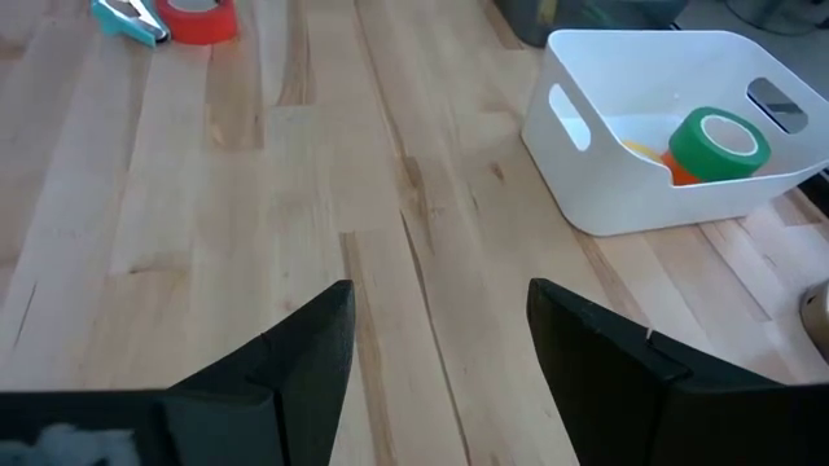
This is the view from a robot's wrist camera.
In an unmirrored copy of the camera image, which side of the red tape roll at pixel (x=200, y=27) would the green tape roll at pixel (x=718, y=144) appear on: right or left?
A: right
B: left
A

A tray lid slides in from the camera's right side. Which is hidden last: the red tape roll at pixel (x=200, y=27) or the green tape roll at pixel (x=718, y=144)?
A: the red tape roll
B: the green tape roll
A

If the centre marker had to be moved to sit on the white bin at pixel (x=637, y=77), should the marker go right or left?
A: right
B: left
A

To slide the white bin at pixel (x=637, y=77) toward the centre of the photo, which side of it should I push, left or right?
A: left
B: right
B

